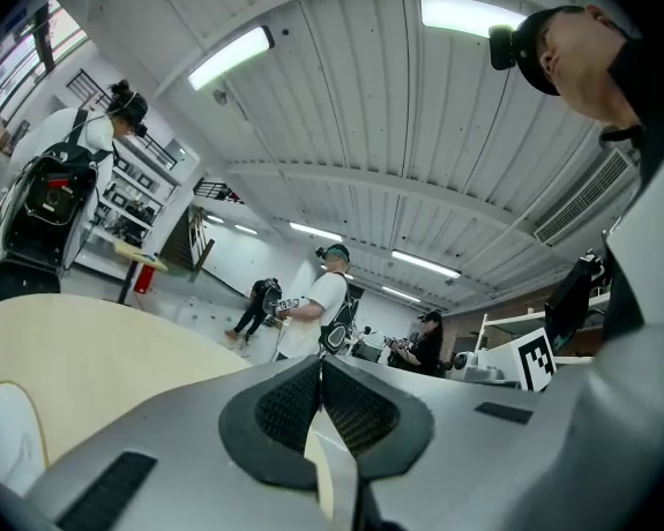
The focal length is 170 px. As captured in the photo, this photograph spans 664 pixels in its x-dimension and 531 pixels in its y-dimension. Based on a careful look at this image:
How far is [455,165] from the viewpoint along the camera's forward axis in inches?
61.10

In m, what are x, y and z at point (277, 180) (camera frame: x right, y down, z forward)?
(-1.097, -1.754, 3.301)

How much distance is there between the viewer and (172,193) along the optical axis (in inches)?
97.73

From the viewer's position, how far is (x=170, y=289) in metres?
3.014

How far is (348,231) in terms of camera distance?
413.6 centimetres

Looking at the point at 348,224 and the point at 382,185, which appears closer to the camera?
the point at 382,185

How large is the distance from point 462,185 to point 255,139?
3.082 meters

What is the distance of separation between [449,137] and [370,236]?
2.645 meters

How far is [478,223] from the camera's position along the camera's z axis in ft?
6.624

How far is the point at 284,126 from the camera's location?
2.019 m

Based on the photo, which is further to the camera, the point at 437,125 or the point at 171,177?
the point at 171,177

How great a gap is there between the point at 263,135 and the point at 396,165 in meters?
2.052

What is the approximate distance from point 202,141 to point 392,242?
14.672 feet

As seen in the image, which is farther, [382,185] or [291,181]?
[291,181]

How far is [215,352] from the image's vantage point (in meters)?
0.647

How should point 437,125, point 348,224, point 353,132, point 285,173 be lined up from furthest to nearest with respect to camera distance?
point 348,224, point 285,173, point 353,132, point 437,125

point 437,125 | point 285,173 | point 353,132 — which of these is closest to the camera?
point 437,125

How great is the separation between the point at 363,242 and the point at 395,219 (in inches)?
54.06

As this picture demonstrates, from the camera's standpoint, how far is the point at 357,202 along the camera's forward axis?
9.800ft

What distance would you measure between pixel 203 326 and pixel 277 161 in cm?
325.9

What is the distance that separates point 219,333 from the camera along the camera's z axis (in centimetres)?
273.6

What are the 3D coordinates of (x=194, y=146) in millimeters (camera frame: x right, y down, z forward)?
(-2672, -2408, 2506)

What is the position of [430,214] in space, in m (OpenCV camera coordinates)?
(1.466, -0.773, 2.396)
